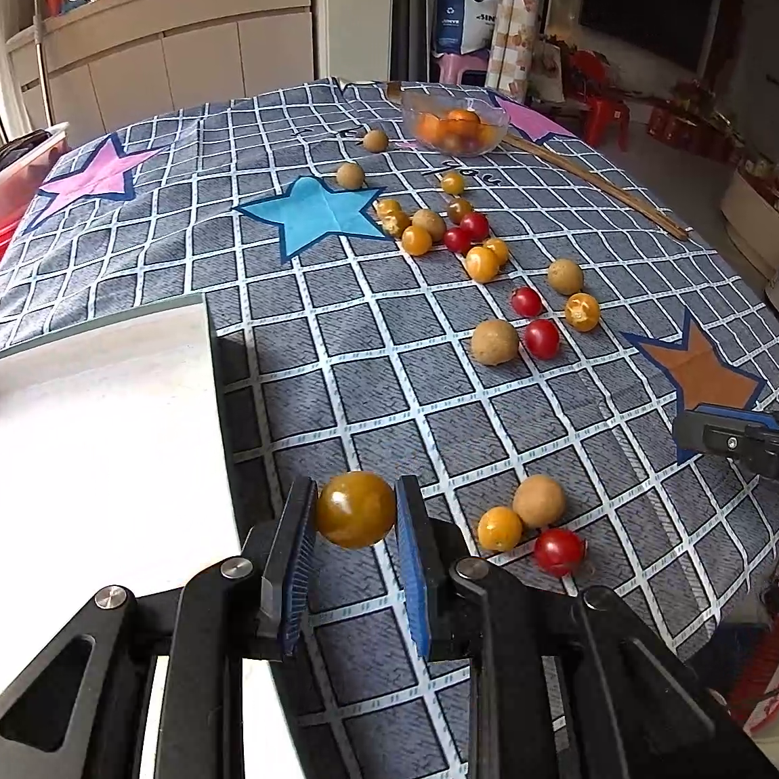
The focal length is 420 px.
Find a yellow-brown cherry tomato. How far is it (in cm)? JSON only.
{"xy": [355, 508], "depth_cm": 10.6}
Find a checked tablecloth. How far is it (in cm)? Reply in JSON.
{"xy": [420, 406], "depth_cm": 21.8}
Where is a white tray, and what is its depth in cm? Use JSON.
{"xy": [81, 460], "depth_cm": 18.9}
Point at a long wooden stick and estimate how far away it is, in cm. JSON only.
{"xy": [602, 183], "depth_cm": 38.6}
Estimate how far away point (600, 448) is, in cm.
20.1
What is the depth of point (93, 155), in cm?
43.6
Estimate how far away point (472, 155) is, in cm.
40.0
